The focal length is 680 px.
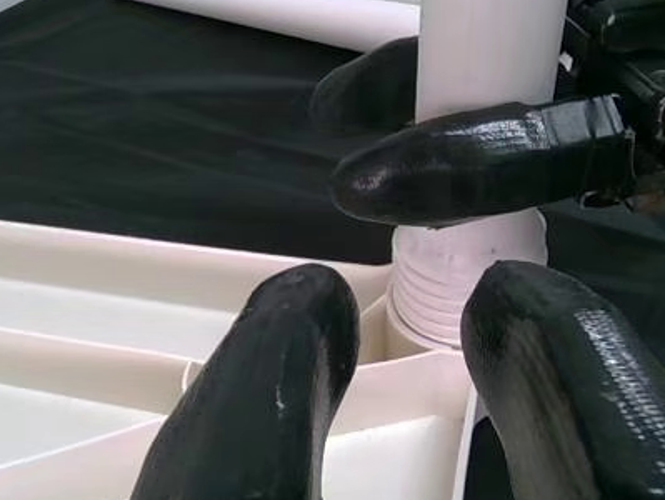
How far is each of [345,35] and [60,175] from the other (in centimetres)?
21.2

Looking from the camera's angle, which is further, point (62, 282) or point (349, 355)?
point (62, 282)

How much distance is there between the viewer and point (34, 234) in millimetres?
288

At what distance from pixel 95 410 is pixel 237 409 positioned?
0.641 feet

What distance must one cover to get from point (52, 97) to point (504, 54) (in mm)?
358

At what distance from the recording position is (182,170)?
36.5cm

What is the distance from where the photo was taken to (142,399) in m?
0.239

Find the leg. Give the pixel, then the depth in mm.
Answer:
(494, 37), 172 mm

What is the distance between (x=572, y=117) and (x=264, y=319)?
12.2 cm

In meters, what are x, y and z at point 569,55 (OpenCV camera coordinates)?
(0.067, -0.055, 0.191)

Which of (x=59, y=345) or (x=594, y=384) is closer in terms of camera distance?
(x=594, y=384)

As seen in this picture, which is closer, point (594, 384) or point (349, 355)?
point (594, 384)

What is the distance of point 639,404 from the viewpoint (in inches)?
2.42

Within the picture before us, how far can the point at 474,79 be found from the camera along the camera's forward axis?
178 millimetres

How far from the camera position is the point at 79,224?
0.333 m

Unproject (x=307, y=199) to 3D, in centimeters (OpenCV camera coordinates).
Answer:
(-1.2, -2.5, 33.3)

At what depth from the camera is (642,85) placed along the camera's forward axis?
0.557 feet

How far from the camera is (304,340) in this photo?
7.7 cm
